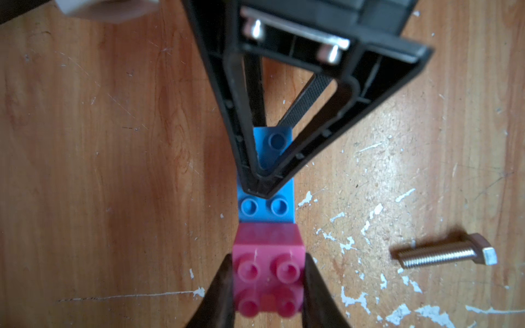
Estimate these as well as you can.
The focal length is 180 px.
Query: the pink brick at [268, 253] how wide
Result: 2.8 cm
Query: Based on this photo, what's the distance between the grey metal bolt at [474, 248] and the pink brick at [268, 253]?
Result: 18.8 cm
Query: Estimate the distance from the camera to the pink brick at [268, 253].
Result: 7.6 cm
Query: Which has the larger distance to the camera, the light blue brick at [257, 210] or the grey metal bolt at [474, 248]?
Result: the grey metal bolt
